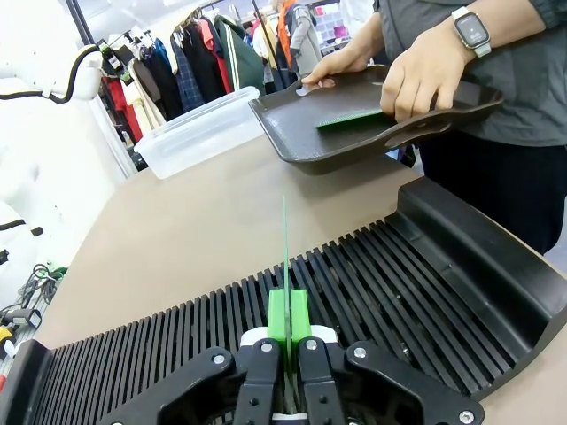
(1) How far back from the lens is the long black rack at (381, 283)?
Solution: 22.8 cm.
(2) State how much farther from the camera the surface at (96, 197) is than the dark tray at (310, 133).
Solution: The surface at (96, 197) sits 134.5 cm further back.
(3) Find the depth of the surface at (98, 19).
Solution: Around 317.5 cm.
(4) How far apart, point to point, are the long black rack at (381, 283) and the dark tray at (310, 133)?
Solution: Roughly 26.5 cm in a straight line.
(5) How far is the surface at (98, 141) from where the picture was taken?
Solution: The surface at (98, 141) sits about 172.1 cm away.
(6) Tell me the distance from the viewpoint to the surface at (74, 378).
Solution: Around 23.3 cm.
